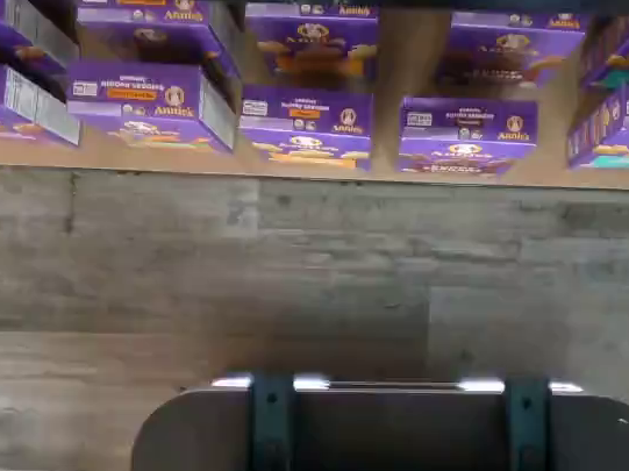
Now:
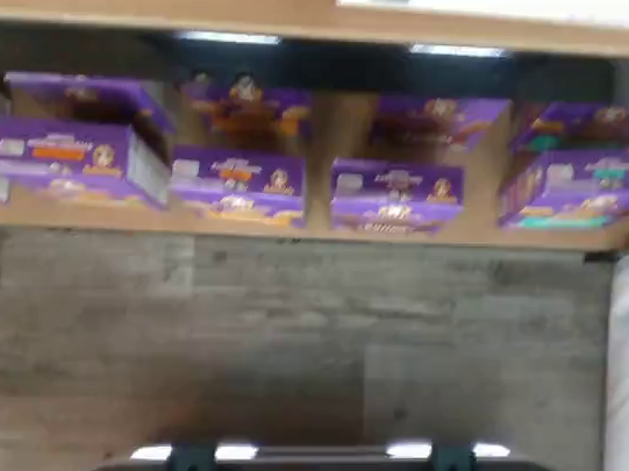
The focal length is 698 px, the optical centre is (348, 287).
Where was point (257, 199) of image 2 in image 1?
[325, 140]
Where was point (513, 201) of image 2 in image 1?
[587, 139]
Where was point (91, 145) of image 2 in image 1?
[162, 87]
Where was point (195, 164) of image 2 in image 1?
[264, 104]
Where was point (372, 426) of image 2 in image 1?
[434, 366]
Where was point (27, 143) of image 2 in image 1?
[100, 84]
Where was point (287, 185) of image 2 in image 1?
[356, 124]
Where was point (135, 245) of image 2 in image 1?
[202, 189]
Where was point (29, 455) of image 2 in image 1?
[107, 390]
